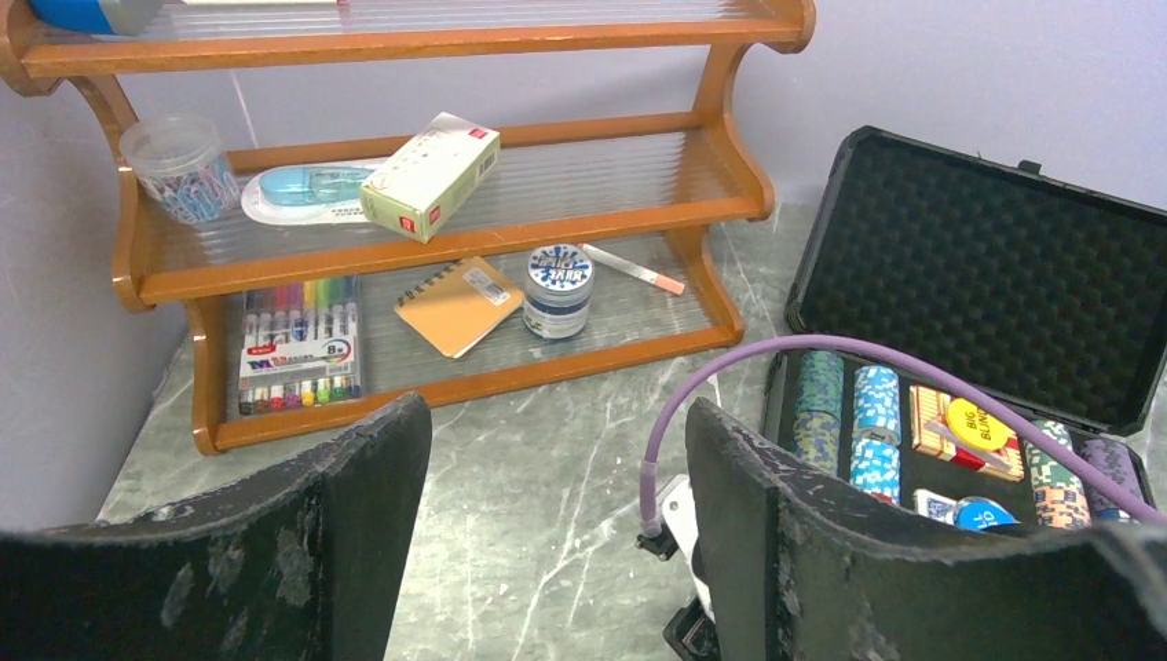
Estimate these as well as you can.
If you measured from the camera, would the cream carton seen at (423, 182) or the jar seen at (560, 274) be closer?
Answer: cream carton
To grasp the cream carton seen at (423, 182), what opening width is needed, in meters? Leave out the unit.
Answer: 0.061
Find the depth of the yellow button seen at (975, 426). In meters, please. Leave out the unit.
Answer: 0.499
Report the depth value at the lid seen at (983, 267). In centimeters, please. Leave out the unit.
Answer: 56.5
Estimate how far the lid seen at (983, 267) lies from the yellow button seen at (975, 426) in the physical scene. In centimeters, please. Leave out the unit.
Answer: 16.5
